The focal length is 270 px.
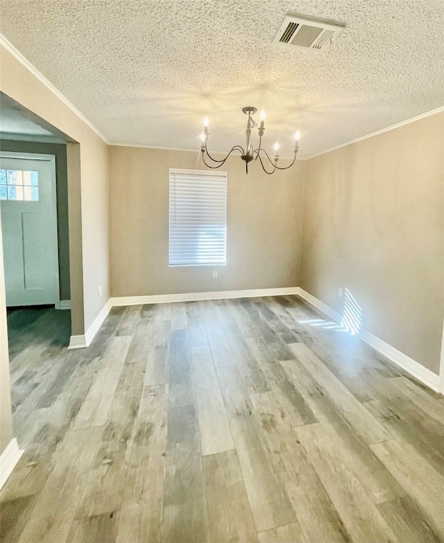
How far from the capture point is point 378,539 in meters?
1.22

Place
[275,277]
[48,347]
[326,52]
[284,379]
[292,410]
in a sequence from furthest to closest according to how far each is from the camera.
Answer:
[275,277]
[48,347]
[284,379]
[292,410]
[326,52]

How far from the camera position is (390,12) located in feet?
3.98

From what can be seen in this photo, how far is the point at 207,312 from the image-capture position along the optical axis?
3.96 m

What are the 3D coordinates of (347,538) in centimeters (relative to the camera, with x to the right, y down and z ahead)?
(56, 120, 122)

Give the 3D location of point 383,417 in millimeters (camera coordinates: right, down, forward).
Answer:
(1169, 1056, 1977)

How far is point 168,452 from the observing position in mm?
1654

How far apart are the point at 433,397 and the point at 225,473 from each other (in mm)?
1842

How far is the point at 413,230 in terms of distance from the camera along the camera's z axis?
2539mm

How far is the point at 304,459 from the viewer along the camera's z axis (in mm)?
1622

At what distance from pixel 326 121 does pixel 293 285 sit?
282 cm

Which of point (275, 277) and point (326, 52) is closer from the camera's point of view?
point (326, 52)

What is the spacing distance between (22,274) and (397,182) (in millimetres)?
4845

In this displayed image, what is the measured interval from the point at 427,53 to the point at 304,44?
27.2 inches

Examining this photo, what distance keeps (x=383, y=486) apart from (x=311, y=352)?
1449mm

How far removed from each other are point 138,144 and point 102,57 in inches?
93.3

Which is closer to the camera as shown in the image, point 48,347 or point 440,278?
point 440,278

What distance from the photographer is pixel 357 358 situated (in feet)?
9.19

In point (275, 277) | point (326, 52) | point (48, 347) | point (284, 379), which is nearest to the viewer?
point (326, 52)

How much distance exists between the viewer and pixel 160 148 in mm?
3998

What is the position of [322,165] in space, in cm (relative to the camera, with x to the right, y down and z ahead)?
(148, -156, 400)

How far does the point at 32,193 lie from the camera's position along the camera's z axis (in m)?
3.79

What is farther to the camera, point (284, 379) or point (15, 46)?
point (284, 379)
